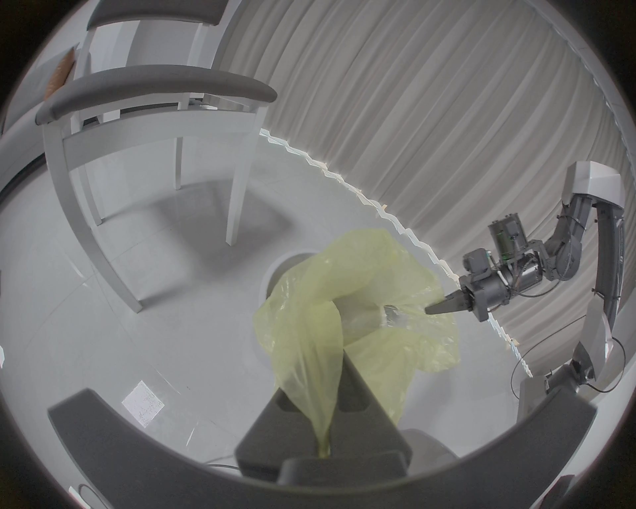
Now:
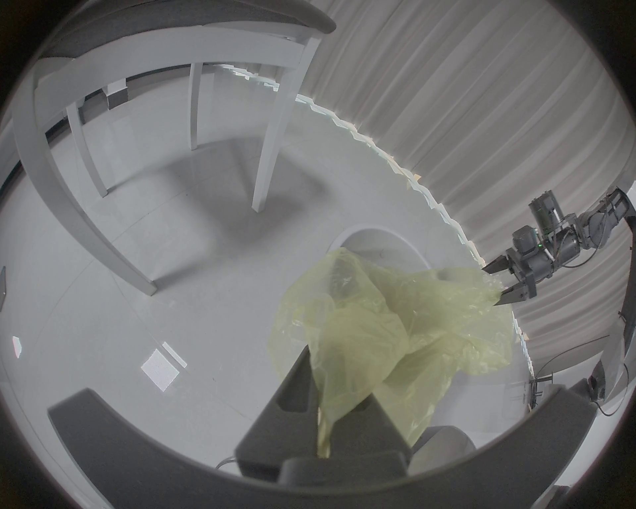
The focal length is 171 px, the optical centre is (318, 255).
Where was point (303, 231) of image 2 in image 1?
[271, 261]
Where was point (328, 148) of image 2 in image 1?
[298, 187]
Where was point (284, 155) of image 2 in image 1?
[255, 195]
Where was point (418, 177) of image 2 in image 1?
[385, 206]
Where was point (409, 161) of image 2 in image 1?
[376, 193]
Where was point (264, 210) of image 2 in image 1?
[236, 244]
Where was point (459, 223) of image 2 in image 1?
[428, 245]
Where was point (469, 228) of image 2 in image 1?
[439, 248]
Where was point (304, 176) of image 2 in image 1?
[274, 213]
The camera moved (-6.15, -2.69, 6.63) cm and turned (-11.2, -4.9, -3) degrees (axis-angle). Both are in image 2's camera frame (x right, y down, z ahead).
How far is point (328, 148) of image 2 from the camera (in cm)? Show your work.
Match in image 1: (298, 187)
Lens distortion: too large to triangulate
Depth: about 80.2 cm
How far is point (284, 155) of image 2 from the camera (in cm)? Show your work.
Match in image 1: (255, 195)
Lens distortion: too large to triangulate
Depth: about 62.6 cm
